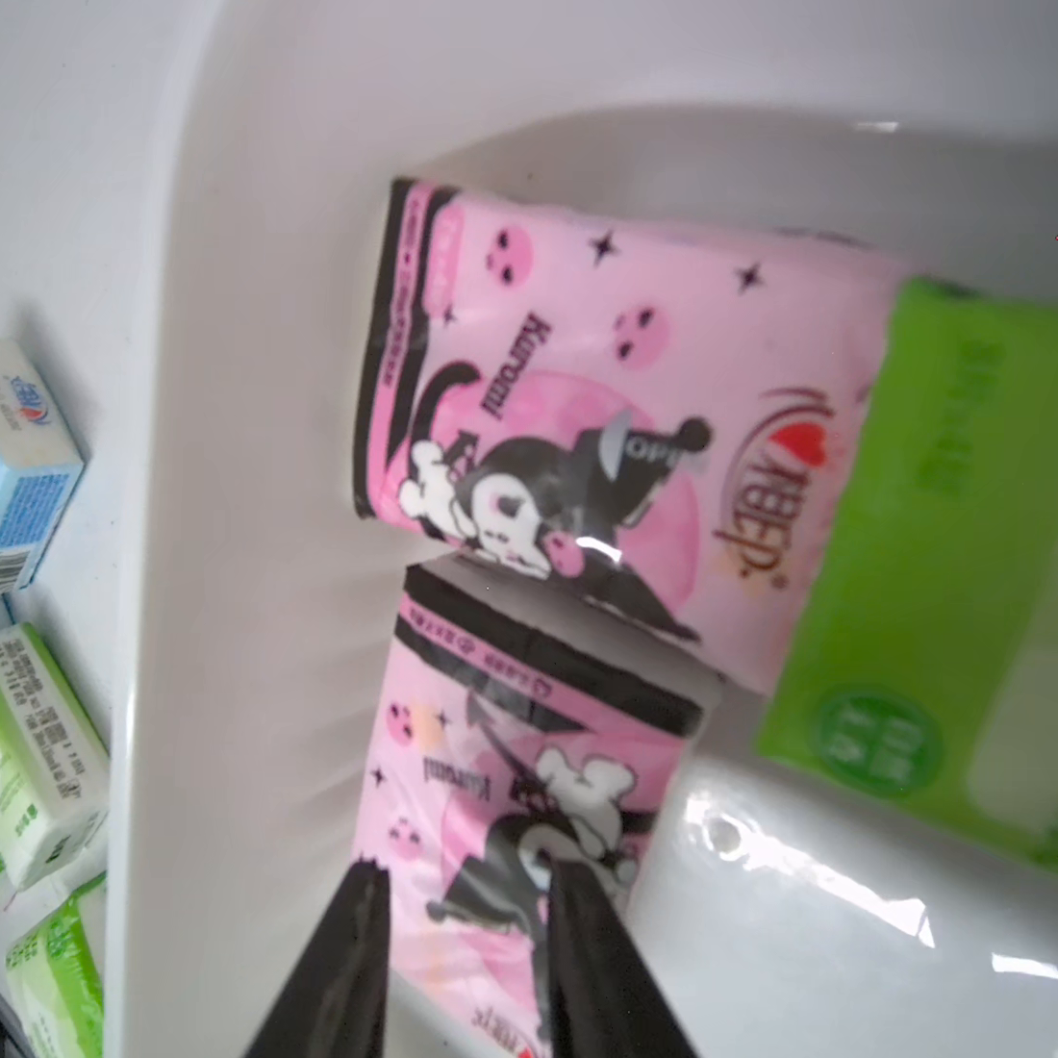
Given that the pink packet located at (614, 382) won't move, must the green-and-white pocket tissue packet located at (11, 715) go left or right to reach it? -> right
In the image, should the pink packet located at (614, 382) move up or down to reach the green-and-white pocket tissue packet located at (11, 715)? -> down
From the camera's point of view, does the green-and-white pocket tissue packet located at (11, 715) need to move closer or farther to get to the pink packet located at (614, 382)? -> closer
